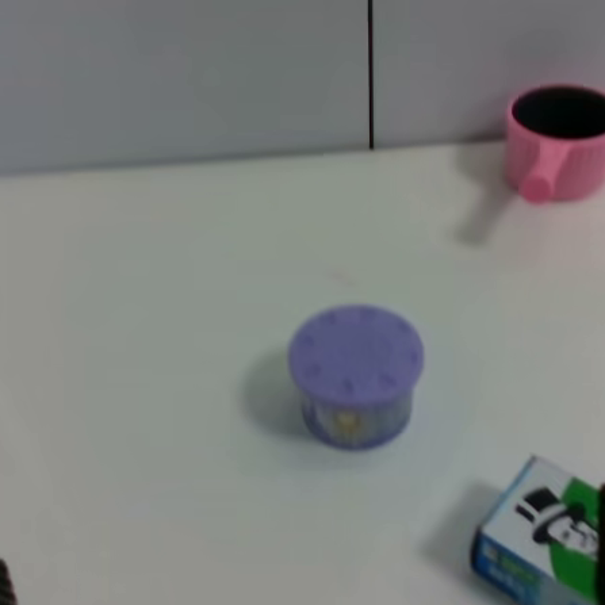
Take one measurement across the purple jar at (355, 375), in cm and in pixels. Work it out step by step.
True size: about 8.5 cm
Edge pixels: (355, 305), (355, 448)
Apparent size = 448 - 305 = 143 px
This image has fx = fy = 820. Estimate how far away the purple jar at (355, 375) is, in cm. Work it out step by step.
Depth = focal length * true size / apparent size = 820 * 8.5 / 143 = 48.7 cm
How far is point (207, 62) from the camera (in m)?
0.677
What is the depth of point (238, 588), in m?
0.431
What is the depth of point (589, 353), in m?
0.537
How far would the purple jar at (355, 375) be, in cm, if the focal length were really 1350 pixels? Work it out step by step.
Depth = focal length * true size / apparent size = 1350 * 8.5 / 143 = 80.2 cm
